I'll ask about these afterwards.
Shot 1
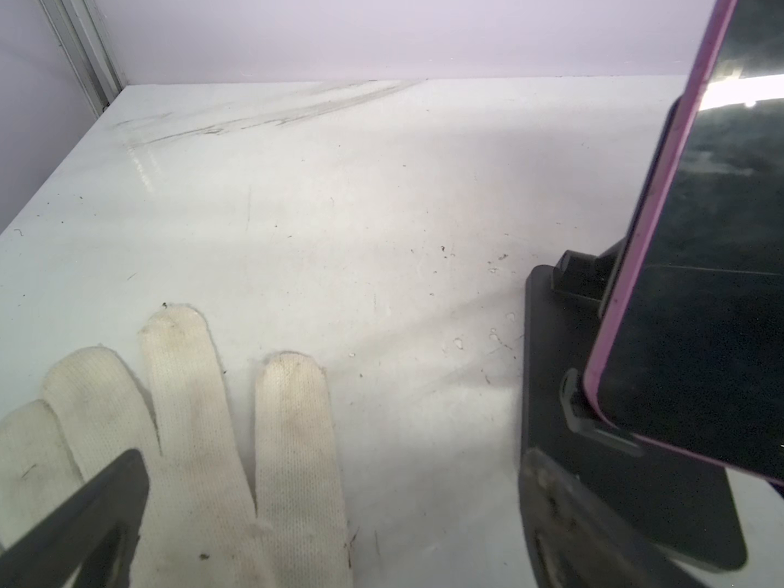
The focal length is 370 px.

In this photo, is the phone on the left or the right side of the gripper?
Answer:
right
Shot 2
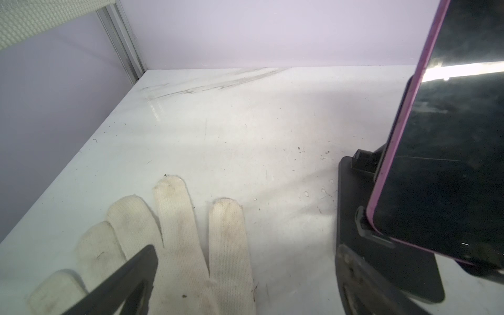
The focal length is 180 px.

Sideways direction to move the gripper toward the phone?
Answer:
right
